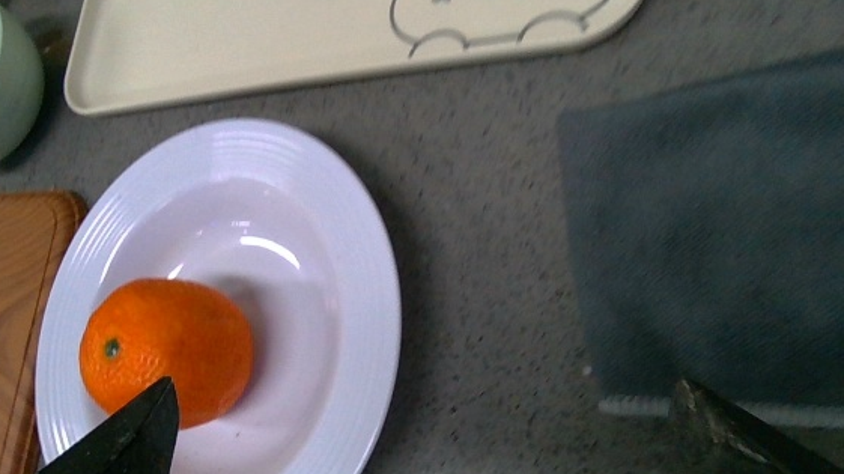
In a sideways sweep starting at the far right edge of the camera view, does the gripper line up with the orange at (157, 327) after or before its current spot?

after

Starting from the middle of the photo, should the arm slide right or left to avoid the plate at (244, 206)?

right

Which direction of camera yaw, right or left, would bring the plate at (244, 206) closer to the middle of the image?

left

If the two vertical halves of the frame changed places, would the grey cloth at (704, 190) be found to the right of the centre line?

no

